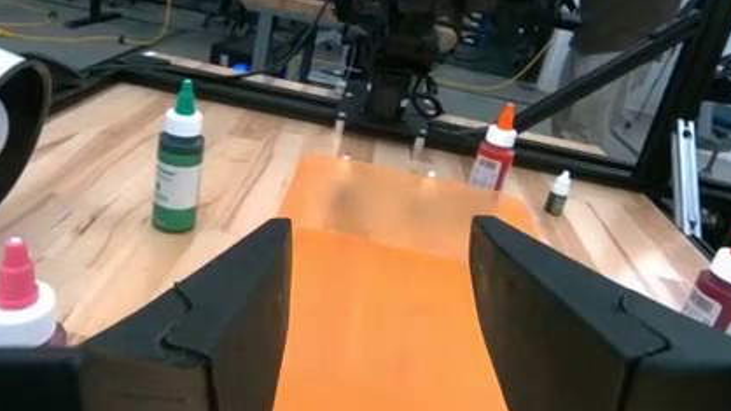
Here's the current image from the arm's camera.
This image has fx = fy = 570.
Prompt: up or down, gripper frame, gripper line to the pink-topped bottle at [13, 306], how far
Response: Down by 6.9 cm.

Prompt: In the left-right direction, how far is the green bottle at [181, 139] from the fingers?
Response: Left by 12.6 cm.

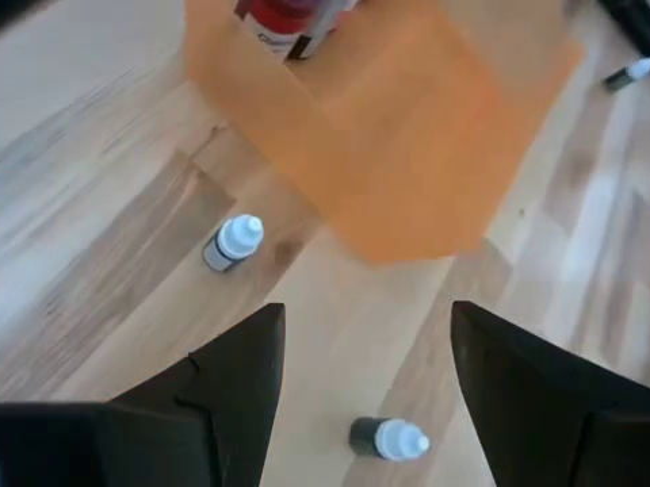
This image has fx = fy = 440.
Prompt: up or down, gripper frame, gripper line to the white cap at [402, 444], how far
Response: Down by 9.5 cm.

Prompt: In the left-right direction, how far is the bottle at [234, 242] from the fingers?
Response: Left by 5.2 cm.

